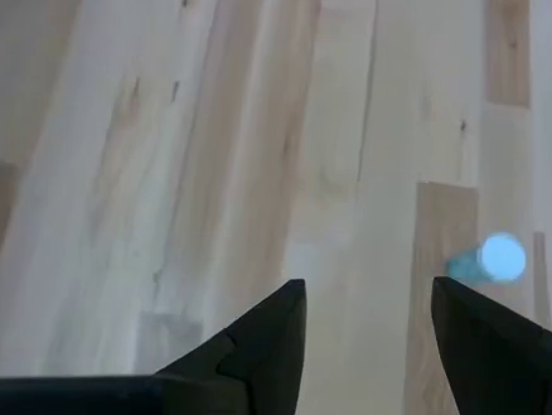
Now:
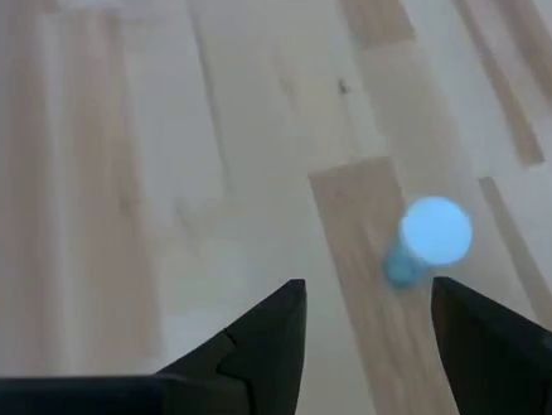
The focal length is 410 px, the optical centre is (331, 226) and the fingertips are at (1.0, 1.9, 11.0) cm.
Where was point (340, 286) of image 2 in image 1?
[411, 269]
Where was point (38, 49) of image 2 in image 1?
[258, 11]
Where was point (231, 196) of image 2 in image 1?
[360, 178]
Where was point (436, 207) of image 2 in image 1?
[509, 242]
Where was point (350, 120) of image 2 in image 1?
[461, 153]
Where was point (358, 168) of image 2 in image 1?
[453, 190]
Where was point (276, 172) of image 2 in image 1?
[396, 170]
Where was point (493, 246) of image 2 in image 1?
[528, 282]
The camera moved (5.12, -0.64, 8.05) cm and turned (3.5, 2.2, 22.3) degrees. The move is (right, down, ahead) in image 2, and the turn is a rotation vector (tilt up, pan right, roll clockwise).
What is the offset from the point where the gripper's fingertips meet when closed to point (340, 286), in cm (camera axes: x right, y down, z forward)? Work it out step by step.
In image 1: (411, 269)
Lens distortion: small
Without the rotation = (411, 269) rotated by (-3.5, -2.2, -22.3) degrees = (411, 263)
Parallax in x = 411 - 340 = 71 px
Pixels from centre = 411 - 331 = 80 px
Depth = (focal length × move right - pixels from centre × move ahead) / parallax = (410 × 5.12 - 80 × 8.05) / 71 = (2099.2 - 644) / 71 = 1455.2 / 71 = 20.5 cm
Right of the camera = (x - centre x) × depth / focal length = (340 - 331) × 20.5 / 410 = 0.5 cm
Down from the camera = (y - centre y) × depth / focal length = (286 - 226) × 20.5 / 410 = 3.0 cm
From the fingertips = (right, down, depth) - fingertips = (0.5, 3.0, 20.5) - (1.0, 1.9, 11.0) = (-0.5, 1.1, 9.5) cm
Between the fingers? no
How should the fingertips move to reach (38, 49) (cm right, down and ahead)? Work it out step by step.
In image 1: (258, 11)
Lens distortion: small
Without the rotation = (258, 11) rotated by (-3.5, -2.2, -22.3) degrees = (174, 85)
Parallax in x = 174 - 38 = 136 px
Pixels from centre = 174 - 331 = -157 px
Depth = (focal length × move right - pixels from centre × move ahead) / parallax = (410 × 5.12 - (-157) × 8.05) / 136 = (2099.2 - (-1263.85)) / 136 = 3363.05 / 136 = 24.7 cm
Right of the camera ≈ -18.0 cm
Down from the camera ≈ -10.8 cm
From the fingertips = (right, down, depth) - fingertips = (-18.0, -10.8, 24.7) - (1.0, 1.9, 11.0) = (-19.0, -12.7, 13.7) cm
Between the fingers? no
